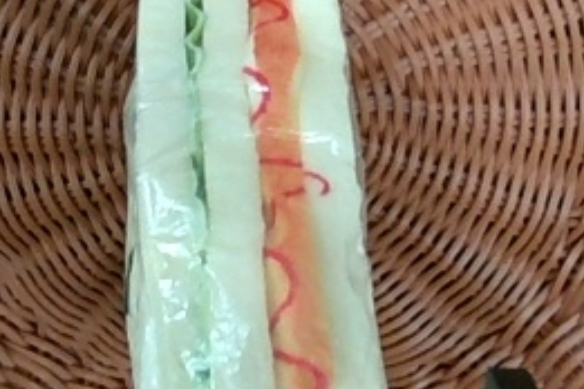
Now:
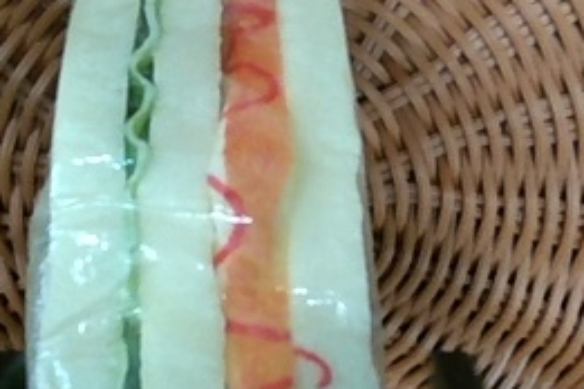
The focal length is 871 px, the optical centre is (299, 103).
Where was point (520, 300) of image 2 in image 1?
[474, 184]
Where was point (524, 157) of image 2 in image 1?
[471, 73]
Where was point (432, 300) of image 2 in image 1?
[408, 185]
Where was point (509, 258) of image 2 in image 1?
[463, 151]
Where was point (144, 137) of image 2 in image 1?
[199, 44]
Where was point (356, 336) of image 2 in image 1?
[345, 161]
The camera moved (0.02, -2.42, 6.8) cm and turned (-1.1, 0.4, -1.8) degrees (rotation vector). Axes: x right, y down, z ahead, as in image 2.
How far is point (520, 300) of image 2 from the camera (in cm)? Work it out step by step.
Same point in image 1: (474, 184)
Lens distortion: small
Corrected for the turn = (474, 184) rotated by (1.1, -0.4, 1.8) degrees = (465, 172)
Disparity in y = 172 - 300 = -128 px
Pixels from centre = 172 - 103 = 69 px
Depth = (focal length * move down - pixels from centre * move ahead) / disparity = (871 * (-2.42) - 69 * 6.8) / (-128) = (-2107.82 - 469.2) / (-128) = -2577.02 / (-128) = 20.1 cm
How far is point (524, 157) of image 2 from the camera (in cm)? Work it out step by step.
Same point in image 1: (471, 73)
Lens distortion: small
Corrected for the turn = (471, 73) rotated by (1.1, -0.4, 1.8) degrees = (466, 62)
Disparity in y = 62 - 157 = -95 px
Pixels from centre = 62 - 103 = -41 px
Depth = (focal length * move down - pixels from centre * move ahead) / disparity = (871 * (-2.42) - (-41) * 6.8) / (-95) = (-2107.82 - (-278.8)) / (-95) = -1829.02 / (-95) = 19.3 cm
